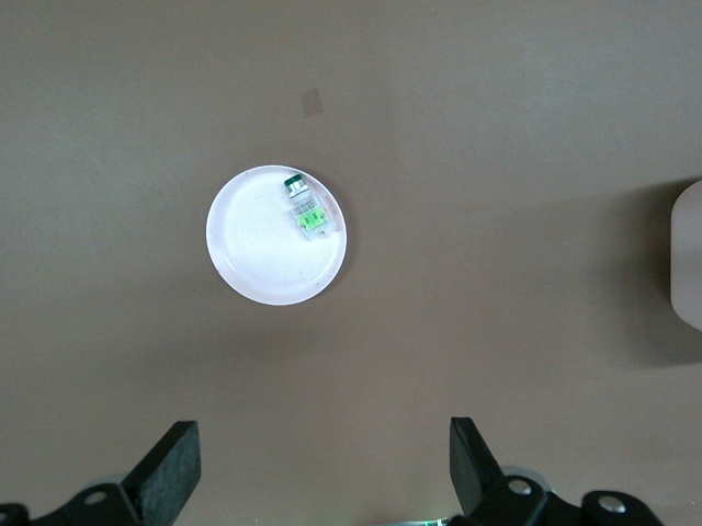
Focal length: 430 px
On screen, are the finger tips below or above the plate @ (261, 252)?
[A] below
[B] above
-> [A] below
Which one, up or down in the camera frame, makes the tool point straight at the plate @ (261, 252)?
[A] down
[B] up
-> [B] up
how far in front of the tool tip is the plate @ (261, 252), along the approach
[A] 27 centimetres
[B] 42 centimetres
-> [B] 42 centimetres
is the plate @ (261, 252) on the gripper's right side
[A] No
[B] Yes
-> [A] No
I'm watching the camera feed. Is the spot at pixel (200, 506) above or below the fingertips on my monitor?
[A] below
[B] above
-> [A] below
